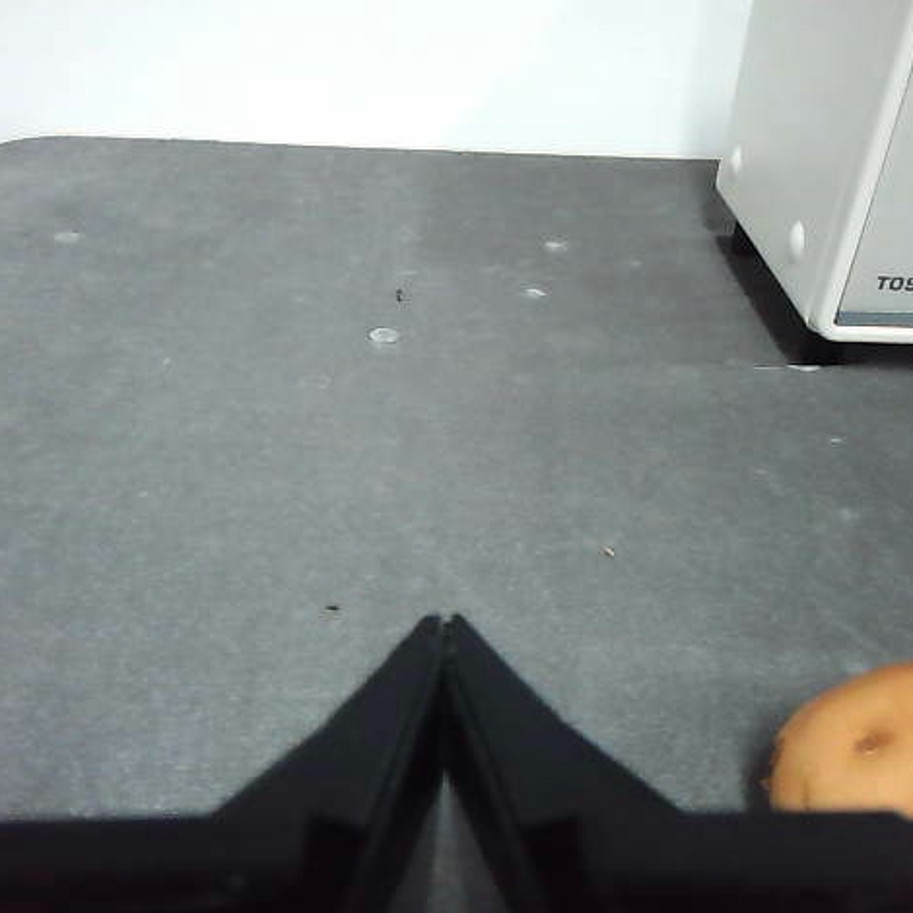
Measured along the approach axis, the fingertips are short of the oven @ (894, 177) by 28 centimetres.
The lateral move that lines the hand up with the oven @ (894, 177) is 18 centimetres right.
